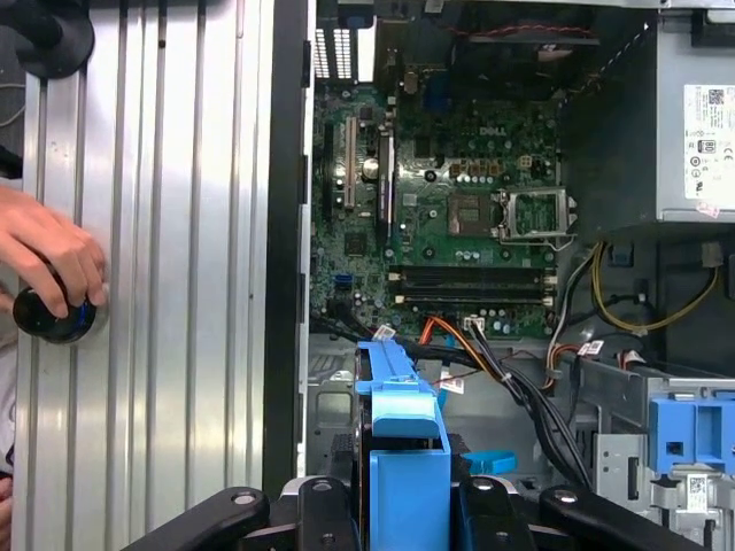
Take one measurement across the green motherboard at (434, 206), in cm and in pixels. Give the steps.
Actual size ≈ 19.5 cm
Edge pixels: (431, 312), (437, 112)
Apparent size = √((437 − 431)² + (312 − 112)²) = 200 px
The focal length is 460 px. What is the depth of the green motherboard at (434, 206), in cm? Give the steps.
Distance from the camera = focal length × actual size / apparent size = 460 × 19.5 / 200 = 44.9 cm
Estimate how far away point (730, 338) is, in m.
0.343
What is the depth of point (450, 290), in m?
0.434
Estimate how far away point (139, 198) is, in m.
0.462
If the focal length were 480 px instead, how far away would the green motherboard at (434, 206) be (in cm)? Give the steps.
Distance from the camera = focal length × actual size / apparent size = 480 × 19.5 / 200 = 46.8 cm
